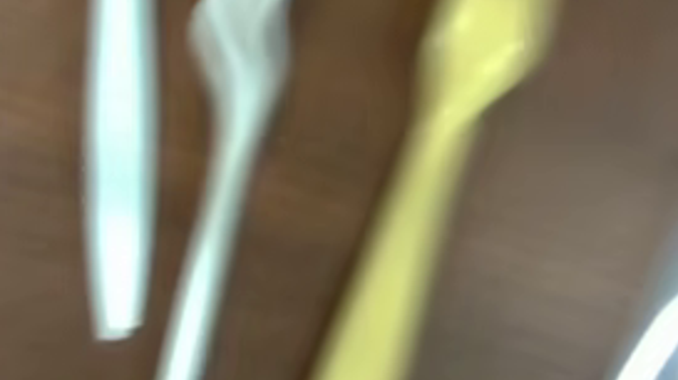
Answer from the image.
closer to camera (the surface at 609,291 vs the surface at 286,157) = surface at 286,157
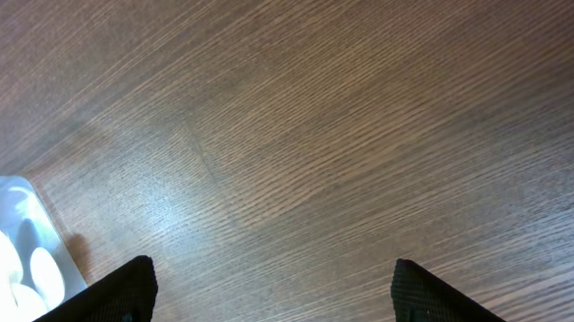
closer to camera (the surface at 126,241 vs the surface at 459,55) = surface at 459,55
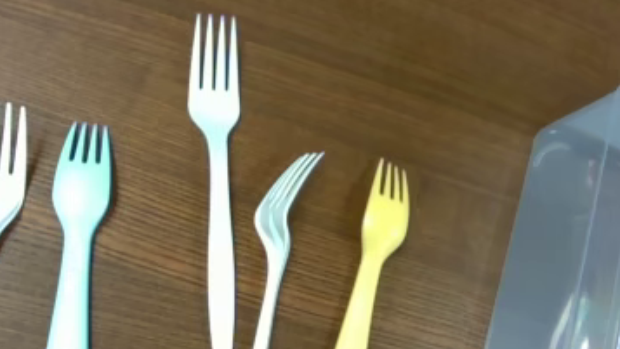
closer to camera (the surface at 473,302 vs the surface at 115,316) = surface at 115,316
